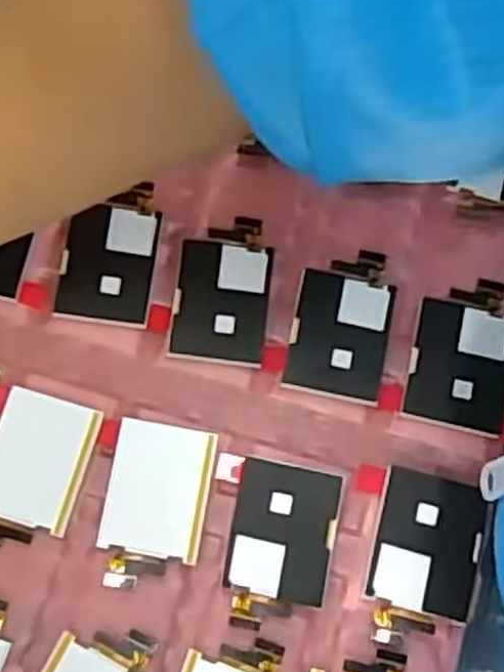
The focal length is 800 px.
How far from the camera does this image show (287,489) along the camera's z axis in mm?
279

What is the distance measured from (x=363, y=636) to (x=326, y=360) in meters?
0.10

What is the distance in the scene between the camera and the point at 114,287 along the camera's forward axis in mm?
298

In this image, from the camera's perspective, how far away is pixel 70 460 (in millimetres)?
275

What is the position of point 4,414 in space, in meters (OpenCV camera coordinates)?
(-0.088, 0.028, 0.276)

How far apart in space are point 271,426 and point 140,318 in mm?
63

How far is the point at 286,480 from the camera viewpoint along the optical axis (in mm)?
280

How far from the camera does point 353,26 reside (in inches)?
8.24

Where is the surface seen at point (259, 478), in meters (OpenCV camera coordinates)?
(0.002, 0.051, 0.280)

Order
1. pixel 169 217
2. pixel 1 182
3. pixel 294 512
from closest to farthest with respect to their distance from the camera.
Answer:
1. pixel 1 182
2. pixel 294 512
3. pixel 169 217

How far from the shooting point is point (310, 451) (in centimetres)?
29.3

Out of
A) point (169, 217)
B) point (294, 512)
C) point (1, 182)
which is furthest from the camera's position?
point (169, 217)

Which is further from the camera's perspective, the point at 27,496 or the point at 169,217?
the point at 169,217

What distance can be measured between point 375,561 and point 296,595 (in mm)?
30

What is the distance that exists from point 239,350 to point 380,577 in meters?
0.09

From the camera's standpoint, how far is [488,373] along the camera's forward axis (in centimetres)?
30.2

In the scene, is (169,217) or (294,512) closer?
(294,512)

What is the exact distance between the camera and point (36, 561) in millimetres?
265

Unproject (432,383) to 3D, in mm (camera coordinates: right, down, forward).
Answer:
(64, 19, 300)

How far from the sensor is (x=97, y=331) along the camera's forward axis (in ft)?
0.98

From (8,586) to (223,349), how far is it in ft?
0.37

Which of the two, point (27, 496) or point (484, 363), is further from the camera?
point (484, 363)

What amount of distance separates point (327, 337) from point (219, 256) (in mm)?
51
